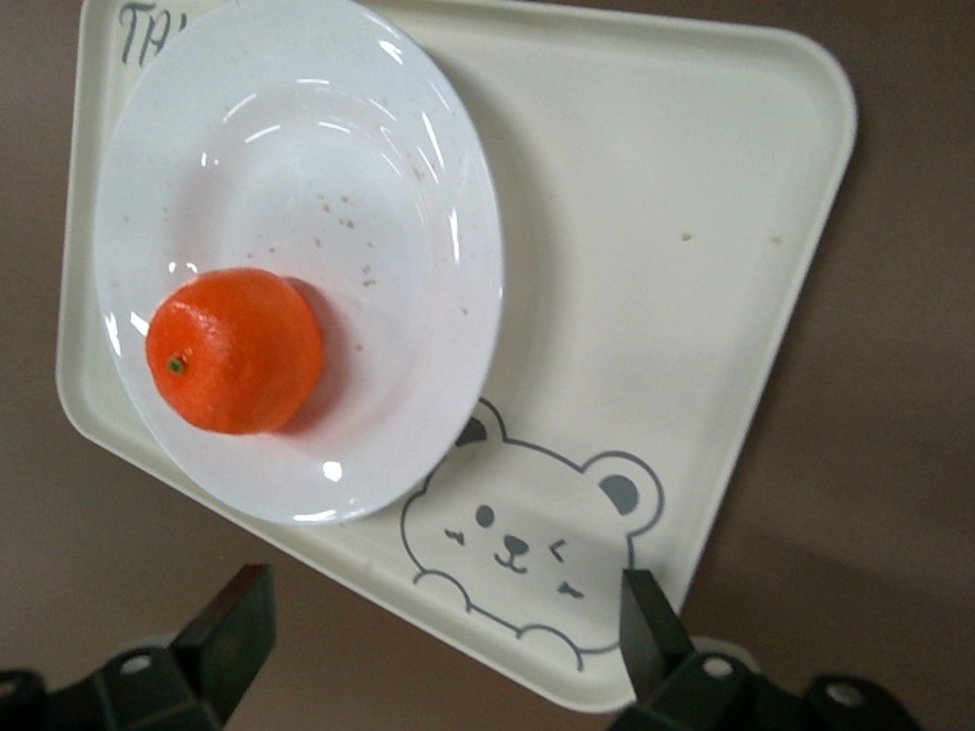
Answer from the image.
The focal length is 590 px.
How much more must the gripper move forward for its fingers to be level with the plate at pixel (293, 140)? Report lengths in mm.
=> 132 millimetres.
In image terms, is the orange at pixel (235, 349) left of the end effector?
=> Yes.
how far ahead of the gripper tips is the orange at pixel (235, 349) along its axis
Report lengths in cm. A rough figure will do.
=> 8 centimetres.
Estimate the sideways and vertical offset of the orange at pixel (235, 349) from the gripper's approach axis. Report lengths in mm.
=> 92 millimetres to the left / 58 millimetres up.
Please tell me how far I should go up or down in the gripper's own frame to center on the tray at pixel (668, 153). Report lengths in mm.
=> 132 millimetres up.
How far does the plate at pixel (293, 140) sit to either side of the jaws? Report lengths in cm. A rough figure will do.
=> 8 centimetres to the left.
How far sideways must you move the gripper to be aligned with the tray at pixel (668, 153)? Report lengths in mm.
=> 76 millimetres to the right.
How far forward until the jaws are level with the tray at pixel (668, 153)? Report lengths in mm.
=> 66 millimetres.
